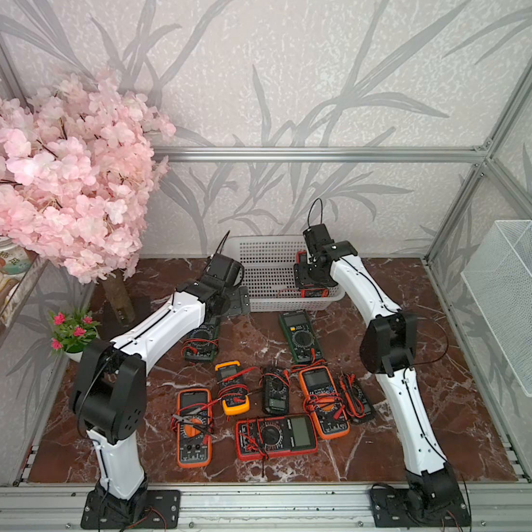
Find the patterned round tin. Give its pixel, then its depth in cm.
(17, 261), 73.7 cm
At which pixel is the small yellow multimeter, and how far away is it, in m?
(237, 402), 0.857 m
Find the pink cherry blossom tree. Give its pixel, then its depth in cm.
(66, 170), 53.3 cm
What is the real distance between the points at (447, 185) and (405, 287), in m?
0.332
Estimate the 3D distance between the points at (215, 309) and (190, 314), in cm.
6.0
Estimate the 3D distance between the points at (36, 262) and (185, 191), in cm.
48.2
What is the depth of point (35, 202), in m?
0.623
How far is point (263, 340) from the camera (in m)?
1.023
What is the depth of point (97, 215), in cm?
57.1
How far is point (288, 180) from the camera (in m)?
1.053
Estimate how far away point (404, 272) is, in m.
1.196
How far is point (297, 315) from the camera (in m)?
1.059
